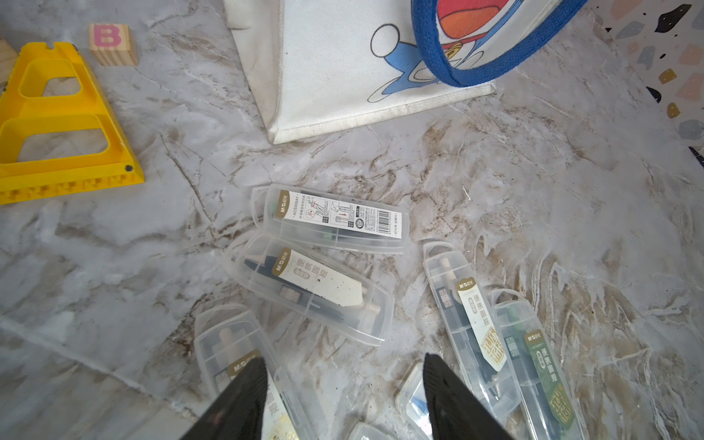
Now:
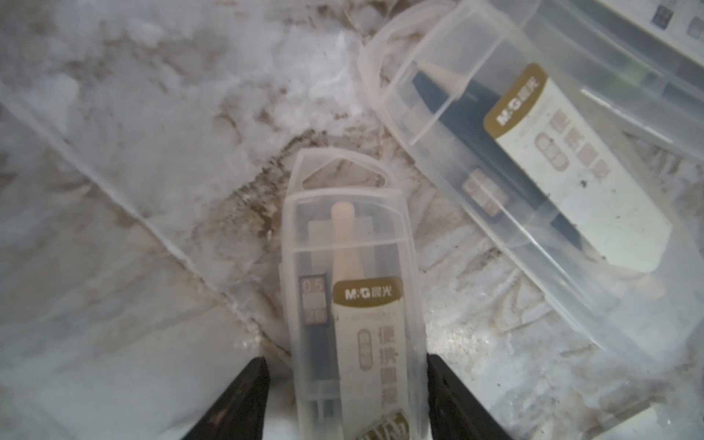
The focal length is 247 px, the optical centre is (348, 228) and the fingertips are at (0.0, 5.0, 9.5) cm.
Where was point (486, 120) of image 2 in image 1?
[272, 270]
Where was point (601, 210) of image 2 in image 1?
[329, 287]
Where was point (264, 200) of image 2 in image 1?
[184, 336]
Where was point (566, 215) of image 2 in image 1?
[317, 293]
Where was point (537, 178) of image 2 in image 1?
[299, 284]
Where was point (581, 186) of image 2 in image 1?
[318, 281]
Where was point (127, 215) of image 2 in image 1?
[101, 374]
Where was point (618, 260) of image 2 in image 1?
[345, 304]
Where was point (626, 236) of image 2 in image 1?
[344, 293]
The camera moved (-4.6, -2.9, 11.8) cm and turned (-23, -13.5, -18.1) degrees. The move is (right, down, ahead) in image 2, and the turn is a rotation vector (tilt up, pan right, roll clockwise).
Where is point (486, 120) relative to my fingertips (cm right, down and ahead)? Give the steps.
Same point in image 1: (272, 270)
Lens distortion: small
With the camera's turn undone = (272, 270) rotated by (23, 13.5, 18.1) degrees = (338, 154)
Parallax in x = 338 − 486 = -148 px
Pixels from centre = 338 − 348 = -10 px
Depth = (focal length × move right − pixels from centre × move ahead) ÷ parallax = (247 × (-4.6) − (-10) × 11.8) ÷ (-148) = (-1136.2 − (-118)) ÷ (-148) = -1018.2 ÷ (-148) = 6.9 cm
Right of the camera ≈ 3.9 cm
Down from the camera ≈ -2.8 cm
From the fingertips = (right, down, depth) − fingertips = (3.9, -2.8, 6.9) − (0.0, 5.0, 9.5) = (3.9, -7.8, -2.6) cm
Would the fingertips close on that exact spot? no
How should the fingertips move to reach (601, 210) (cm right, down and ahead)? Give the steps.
Same point in image 1: (329, 287)
Lens distortion: small
With the camera's turn undone = (329, 287) rotated by (23, 13.5, 18.1) degrees = (386, 188)
Parallax in x = 386 − 601 = -215 px
Pixels from centre = 386 − 348 = 38 px
Depth = (focal length × move right − pixels from centre × move ahead) ÷ parallax = (247 × (-4.6) − 38 × 11.8) ÷ (-215) = (-1136.2 − 448.4) ÷ (-215) = -1584.6 ÷ (-215) = 7.4 cm
Right of the camera = (x − centre x) × depth ÷ focal length = (601 − 348) × 7.4 ÷ 247 = 7.6 cm
Down from the camera = (y − centre y) × depth ÷ focal length = (210 − 228) × 7.4 ÷ 247 = -0.5 cm
From the fingertips = (right, down, depth) − fingertips = (7.6, -0.5, 7.4) − (0.0, 5.0, 9.5) = (7.6, -5.5, -2.1) cm
Would the fingertips close on that exact spot? no
